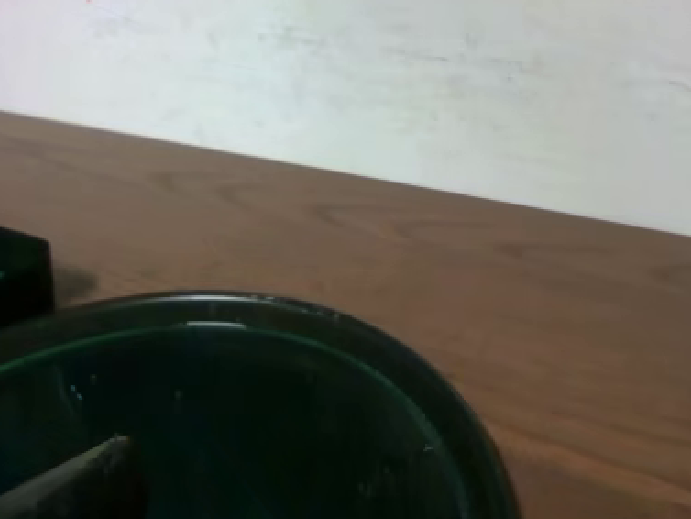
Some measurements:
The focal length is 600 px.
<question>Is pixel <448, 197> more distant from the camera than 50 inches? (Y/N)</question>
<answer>N.</answer>
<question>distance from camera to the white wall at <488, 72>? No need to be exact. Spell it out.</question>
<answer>Twenty-two inches.</answer>
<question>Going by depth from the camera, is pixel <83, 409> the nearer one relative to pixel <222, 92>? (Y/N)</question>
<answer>Y.</answer>
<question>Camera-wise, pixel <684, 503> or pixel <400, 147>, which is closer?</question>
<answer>Pixel <684, 503>.</answer>
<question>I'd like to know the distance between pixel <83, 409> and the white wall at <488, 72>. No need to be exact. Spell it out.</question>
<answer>Seventeen inches.</answer>
